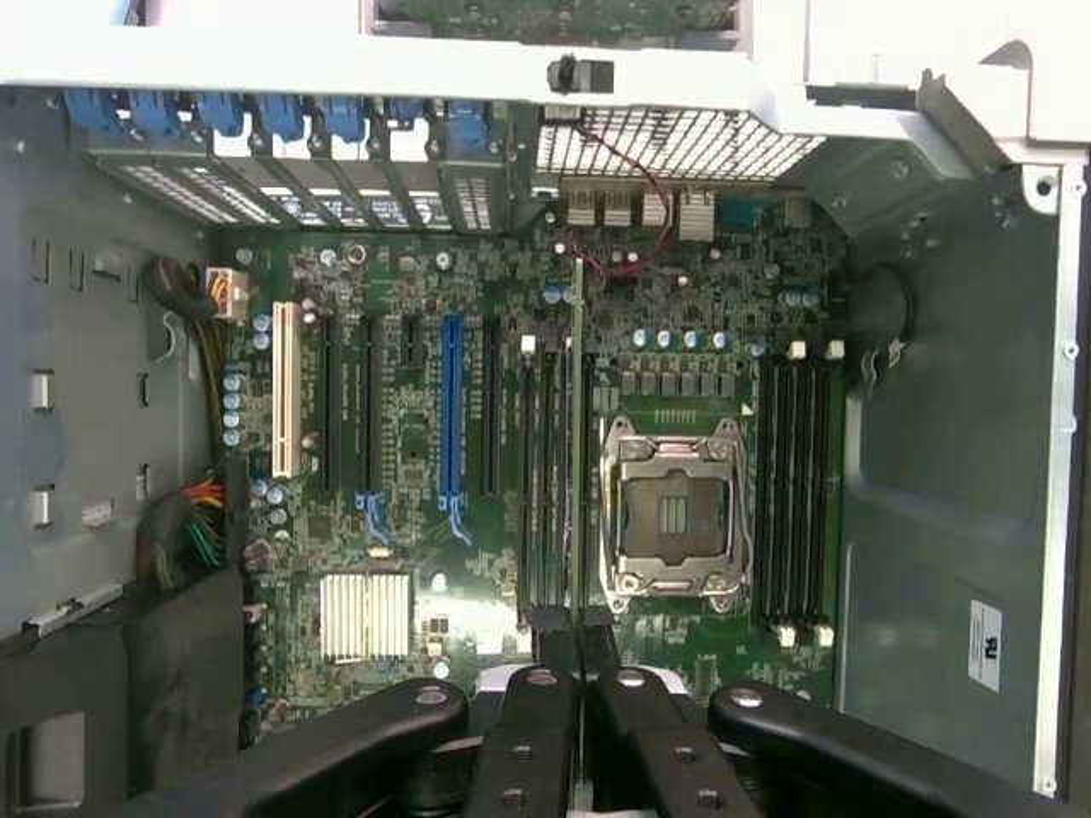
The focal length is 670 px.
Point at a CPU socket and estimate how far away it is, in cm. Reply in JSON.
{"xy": [672, 532], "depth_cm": 35.0}
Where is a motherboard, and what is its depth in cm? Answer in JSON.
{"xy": [483, 430], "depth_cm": 33.7}
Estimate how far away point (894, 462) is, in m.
0.31
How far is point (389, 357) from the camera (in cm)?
34.2
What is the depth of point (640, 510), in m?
0.35
